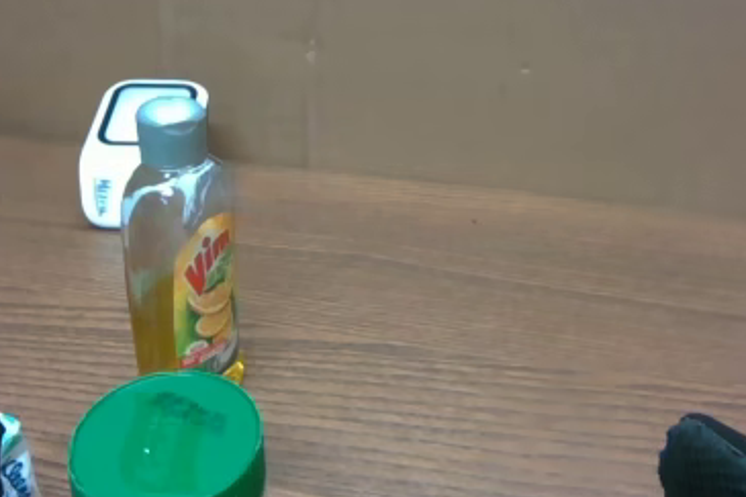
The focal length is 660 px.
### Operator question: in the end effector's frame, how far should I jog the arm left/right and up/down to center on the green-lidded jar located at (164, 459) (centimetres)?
left: 6.1 centimetres, down: 9.6 centimetres

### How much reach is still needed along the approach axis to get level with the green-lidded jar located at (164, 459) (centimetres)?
9.0 centimetres

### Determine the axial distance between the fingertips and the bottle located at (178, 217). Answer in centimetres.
19.8 centimetres

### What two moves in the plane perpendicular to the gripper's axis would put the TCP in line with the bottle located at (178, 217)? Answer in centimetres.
left: 7.8 centimetres, down: 6.0 centimetres

